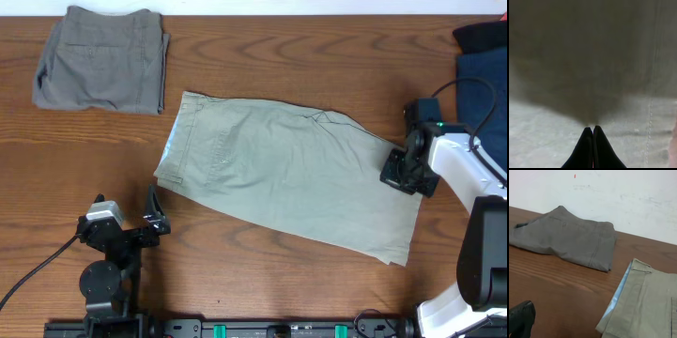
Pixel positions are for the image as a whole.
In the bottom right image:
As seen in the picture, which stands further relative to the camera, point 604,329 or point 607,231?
point 607,231

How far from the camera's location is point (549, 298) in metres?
0.293

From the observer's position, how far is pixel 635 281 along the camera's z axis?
0.363 meters

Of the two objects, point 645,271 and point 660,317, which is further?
point 645,271

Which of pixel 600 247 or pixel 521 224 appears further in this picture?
pixel 521 224

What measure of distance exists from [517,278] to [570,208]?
34.8cm

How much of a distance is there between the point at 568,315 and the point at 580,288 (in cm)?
6.7

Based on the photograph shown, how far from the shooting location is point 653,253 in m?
0.495

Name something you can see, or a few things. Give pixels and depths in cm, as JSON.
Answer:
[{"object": "folded grey-olive garment", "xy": [563, 237], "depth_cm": 42.2}, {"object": "white wall", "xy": [667, 202], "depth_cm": 50.0}]

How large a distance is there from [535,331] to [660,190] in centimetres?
51.6

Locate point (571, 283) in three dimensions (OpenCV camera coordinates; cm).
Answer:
(-4.5, 6.3, 33.4)

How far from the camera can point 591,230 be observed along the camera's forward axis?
1.559 feet

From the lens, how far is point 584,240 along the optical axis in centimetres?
43.5

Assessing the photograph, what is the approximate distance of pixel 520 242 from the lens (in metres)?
0.397

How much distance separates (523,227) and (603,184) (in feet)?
0.943

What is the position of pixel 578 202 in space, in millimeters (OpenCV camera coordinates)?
(-51, -190, 561)

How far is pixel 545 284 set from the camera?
1.057 ft

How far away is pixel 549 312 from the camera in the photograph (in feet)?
0.886
